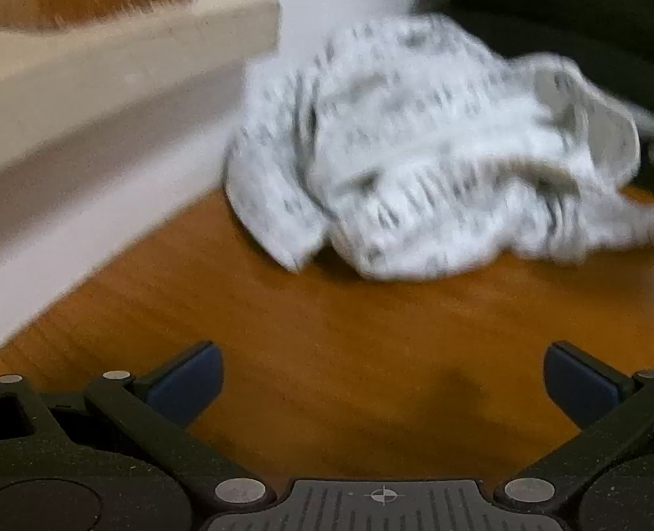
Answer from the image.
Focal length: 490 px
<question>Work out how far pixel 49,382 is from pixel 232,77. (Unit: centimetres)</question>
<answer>Approx. 18.0 cm</answer>
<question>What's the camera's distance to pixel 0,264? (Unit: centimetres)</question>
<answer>Approx. 16.3 cm</answer>
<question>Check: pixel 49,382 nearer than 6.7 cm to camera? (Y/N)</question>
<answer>N</answer>
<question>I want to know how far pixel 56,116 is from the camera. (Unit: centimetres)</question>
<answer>Approx. 12.9 cm</answer>
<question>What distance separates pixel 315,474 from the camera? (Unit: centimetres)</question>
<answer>Approx. 14.9 cm</answer>
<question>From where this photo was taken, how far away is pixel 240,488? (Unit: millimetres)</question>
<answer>Approx. 65 mm</answer>
